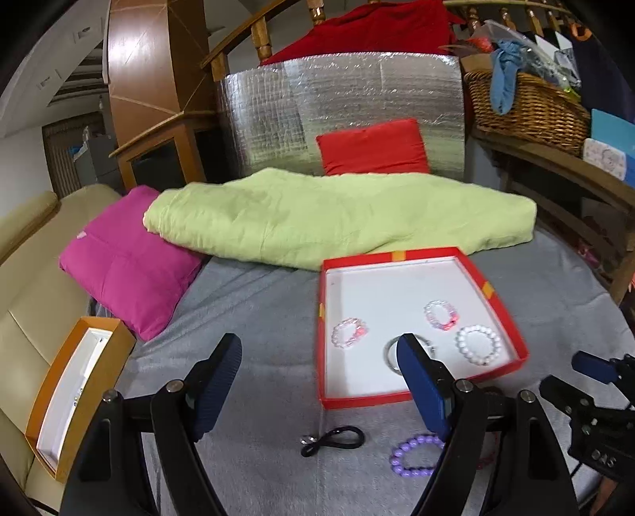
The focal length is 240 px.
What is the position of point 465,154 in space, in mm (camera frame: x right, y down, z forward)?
(660, -525, 842)

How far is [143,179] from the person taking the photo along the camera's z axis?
79.4cm

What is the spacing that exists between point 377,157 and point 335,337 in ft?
2.414

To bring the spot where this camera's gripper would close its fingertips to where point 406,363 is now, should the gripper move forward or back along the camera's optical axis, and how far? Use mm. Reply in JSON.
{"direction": "back", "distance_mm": 31}

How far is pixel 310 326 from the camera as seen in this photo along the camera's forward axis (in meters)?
0.362

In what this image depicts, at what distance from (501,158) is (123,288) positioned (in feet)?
4.610

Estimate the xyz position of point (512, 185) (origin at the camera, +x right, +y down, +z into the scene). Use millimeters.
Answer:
(908, -405, 806)

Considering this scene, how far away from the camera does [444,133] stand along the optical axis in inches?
30.65

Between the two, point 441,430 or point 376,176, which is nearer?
point 441,430

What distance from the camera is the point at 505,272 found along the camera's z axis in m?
0.373

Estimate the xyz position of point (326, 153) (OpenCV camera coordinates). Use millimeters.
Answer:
(37, -466, 870)

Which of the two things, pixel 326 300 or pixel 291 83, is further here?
pixel 291 83

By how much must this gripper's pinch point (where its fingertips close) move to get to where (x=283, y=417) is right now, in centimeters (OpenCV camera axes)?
(-3.9, 13.5, 11.5)

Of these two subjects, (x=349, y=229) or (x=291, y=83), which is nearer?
(x=349, y=229)

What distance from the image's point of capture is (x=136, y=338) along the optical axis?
38.7 cm

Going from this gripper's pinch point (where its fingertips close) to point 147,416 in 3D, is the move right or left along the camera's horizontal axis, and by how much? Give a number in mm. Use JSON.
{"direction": "left", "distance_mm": 57}

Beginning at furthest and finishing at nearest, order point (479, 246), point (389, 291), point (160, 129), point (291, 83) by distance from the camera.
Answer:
point (291, 83) > point (160, 129) > point (479, 246) > point (389, 291)

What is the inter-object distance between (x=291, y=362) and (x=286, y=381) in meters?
0.030

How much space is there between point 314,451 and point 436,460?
0.423ft

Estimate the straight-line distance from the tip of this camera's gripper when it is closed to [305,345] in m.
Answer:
0.215

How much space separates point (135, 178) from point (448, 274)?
3.862 ft

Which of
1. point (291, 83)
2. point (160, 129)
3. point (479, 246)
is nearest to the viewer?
point (479, 246)

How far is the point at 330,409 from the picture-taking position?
24.8cm

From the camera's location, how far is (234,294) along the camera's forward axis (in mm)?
440

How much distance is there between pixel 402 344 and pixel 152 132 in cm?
103.2

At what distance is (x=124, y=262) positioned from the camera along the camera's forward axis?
1.312ft

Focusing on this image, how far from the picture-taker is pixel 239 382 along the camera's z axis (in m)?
0.291
